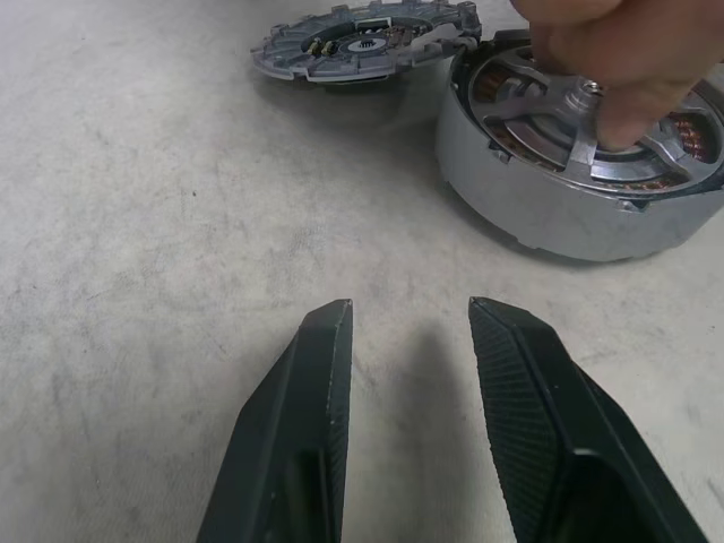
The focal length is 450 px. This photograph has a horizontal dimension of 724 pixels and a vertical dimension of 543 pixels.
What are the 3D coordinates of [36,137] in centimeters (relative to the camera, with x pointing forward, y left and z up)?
(14.9, 10.9, 4.6)

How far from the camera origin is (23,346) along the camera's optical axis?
0.339 ft

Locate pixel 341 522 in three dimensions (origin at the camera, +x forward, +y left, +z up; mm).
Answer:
(85, 4, -47)

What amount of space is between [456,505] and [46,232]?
127 mm

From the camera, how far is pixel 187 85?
0.171 metres

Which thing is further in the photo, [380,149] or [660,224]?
[380,149]

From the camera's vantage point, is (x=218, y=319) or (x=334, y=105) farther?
(x=334, y=105)

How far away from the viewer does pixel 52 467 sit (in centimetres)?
8.8

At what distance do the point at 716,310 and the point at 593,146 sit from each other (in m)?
0.058

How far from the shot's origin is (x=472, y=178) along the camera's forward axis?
126 mm

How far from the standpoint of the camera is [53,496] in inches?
3.35

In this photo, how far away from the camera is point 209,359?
0.104 m

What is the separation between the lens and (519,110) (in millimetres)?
128

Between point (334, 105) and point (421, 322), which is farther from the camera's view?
point (334, 105)

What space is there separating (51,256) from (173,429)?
0.063 metres

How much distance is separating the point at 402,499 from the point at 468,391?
29mm

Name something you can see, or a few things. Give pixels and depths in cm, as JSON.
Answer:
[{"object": "lid", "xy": [362, 40], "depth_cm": 17.6}, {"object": "motor housing", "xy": [571, 199], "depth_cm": 11.1}]

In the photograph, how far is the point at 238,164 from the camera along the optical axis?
0.474ft
